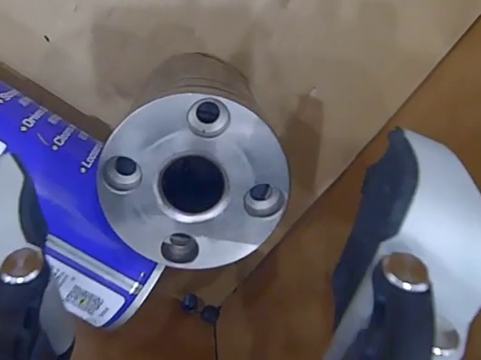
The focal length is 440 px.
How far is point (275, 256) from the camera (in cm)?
21.7
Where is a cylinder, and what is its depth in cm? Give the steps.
Position in the image: (194, 174)
Edge pixels: (124, 119), (278, 221)
Size in the image = √((278 − 124)² + (221 − 119)²) = 185 px
Actual size ≈ 5.3 cm
Depth = focal length × actual size ÷ size in the image = 440 × 5.3 ÷ 185 = 12.6 cm
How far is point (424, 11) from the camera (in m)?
0.18
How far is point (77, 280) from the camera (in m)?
0.15
